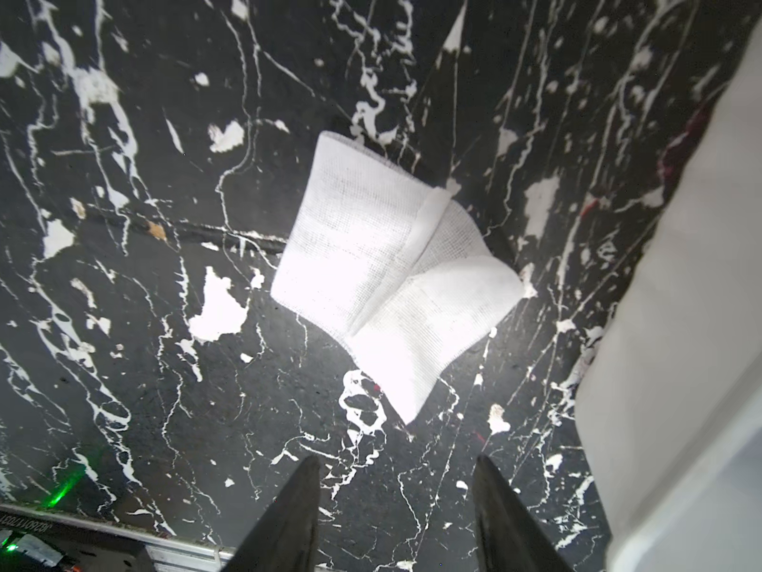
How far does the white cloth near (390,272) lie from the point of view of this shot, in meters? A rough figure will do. 0.13 meters
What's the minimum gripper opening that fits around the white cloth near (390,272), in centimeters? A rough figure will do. 9 centimeters
